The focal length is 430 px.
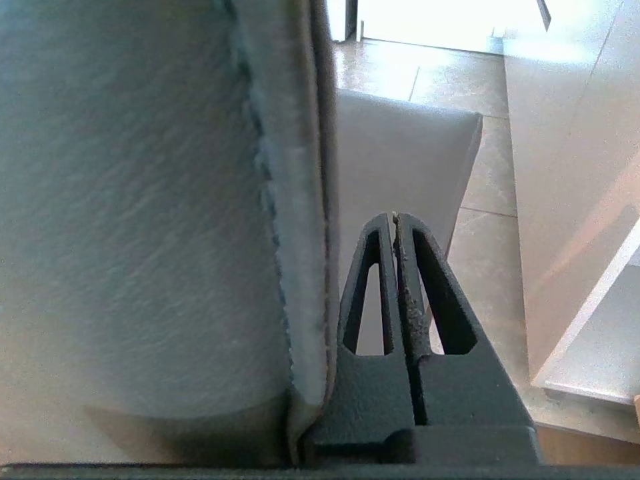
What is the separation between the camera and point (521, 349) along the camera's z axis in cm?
86.3

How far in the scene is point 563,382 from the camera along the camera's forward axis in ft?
2.566

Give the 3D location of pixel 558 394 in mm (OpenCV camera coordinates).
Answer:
(461, 299, 781)

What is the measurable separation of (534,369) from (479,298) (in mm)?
209

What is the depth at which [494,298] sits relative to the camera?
96.4 centimetres

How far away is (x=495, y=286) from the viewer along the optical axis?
0.990 m

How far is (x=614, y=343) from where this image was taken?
0.696 meters

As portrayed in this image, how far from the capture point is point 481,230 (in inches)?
44.51

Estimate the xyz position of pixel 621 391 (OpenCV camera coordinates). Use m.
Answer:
(0.567, 0.285, 0.747)

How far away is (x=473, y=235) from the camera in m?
1.120

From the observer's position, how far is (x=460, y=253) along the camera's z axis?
1.066 metres

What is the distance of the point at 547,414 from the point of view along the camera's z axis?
0.756 metres

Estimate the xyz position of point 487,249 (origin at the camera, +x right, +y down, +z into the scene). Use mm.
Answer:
(435, 25, 1076)
